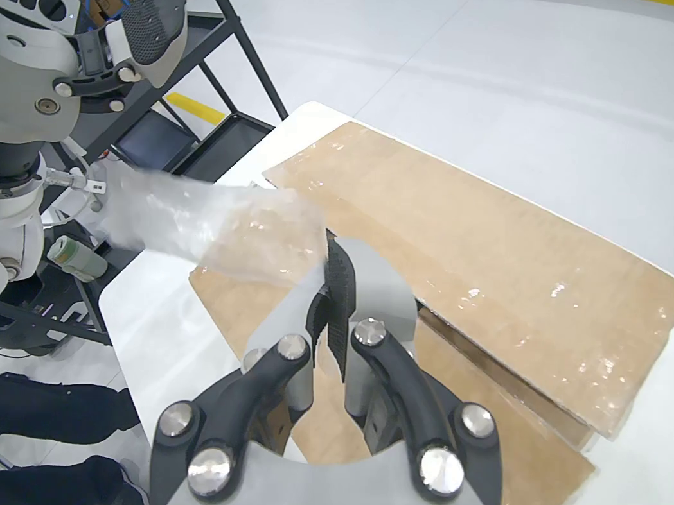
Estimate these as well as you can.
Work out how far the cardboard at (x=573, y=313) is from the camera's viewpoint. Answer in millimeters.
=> 189mm
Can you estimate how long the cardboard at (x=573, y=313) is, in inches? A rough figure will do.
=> 13in
